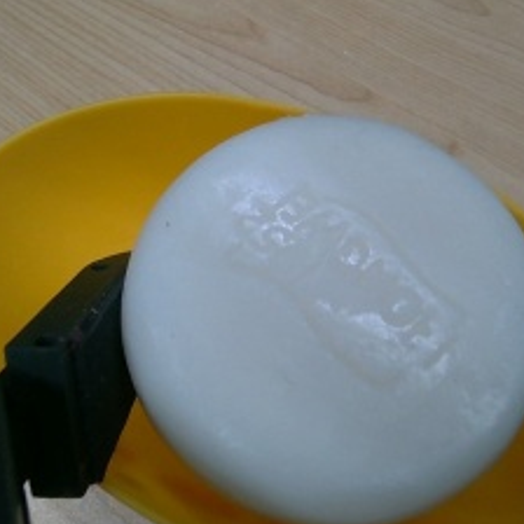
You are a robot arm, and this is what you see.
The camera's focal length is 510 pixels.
Prompt: Moving the yellow bowl located at (59, 192) horizontally to reach the round white soap bar: right or left?
Response: right

Prompt: To get the round white soap bar onto the yellow bowl located at (59, 192), is the required image direction down or up?
Response: up

Prompt: would the round white soap bar travel farther from the camera or closer to it on its way to the yellow bowl located at (59, 192)?
Response: farther

Prompt: Is the round white soap bar too wide to go between the gripper's fingers at their full opening of 9 centimeters? Write 1 for yes and 0 for no.
Response: 0

